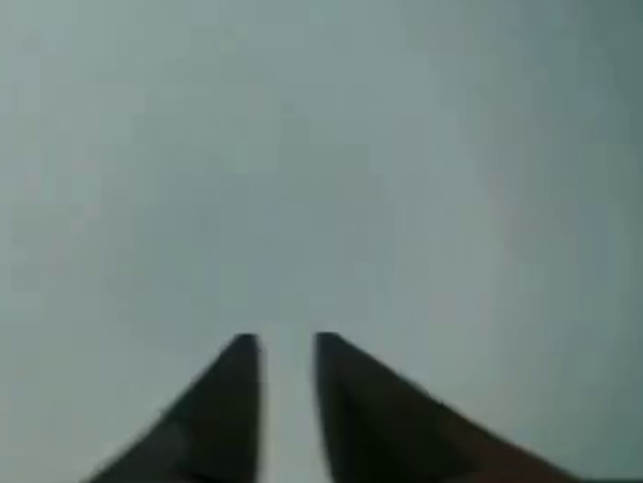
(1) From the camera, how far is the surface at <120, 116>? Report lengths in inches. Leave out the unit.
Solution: 5.4
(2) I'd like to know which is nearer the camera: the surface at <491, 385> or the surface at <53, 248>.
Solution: surface at <53, 248>
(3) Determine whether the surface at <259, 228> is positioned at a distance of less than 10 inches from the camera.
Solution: yes
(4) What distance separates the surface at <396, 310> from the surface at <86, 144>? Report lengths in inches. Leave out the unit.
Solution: 3.4
